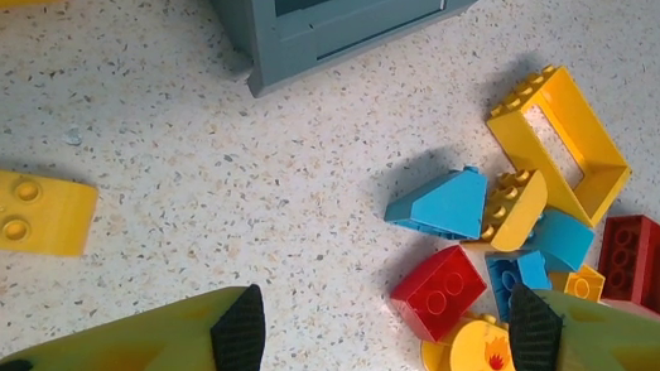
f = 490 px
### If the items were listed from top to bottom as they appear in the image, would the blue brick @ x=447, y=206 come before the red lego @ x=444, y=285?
Yes

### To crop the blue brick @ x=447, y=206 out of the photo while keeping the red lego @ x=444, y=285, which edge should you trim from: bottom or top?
Top

